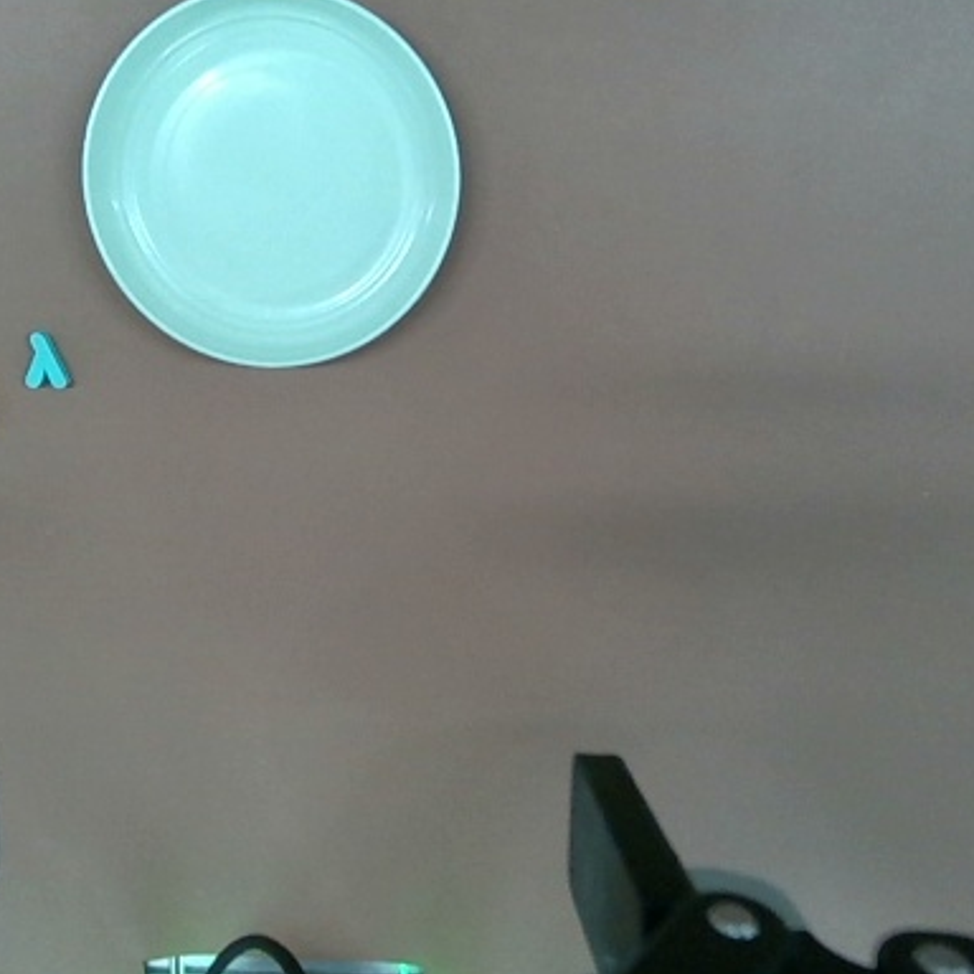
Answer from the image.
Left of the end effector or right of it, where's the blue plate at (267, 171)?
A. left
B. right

A

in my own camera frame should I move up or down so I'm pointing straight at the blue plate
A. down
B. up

B

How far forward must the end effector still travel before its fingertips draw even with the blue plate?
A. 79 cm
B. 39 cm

B

